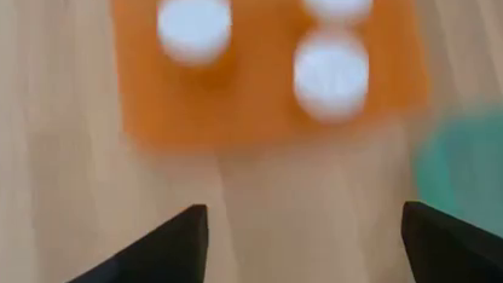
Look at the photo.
**Question:** Which vertical direction in the frame gets the white cap at (195, 9) over to the orange bin at (188, 114)?
Options: up | down
**Answer:** down

**Question:** How should the gripper move laterally to line up with the orange bin at (188, 114): to the right or to the left?
Options: right | left
**Answer:** left

**Question:** In terms of horizontal position, is the gripper to the right of the white cap at (195, 9)?
Options: No | Yes
**Answer:** Yes

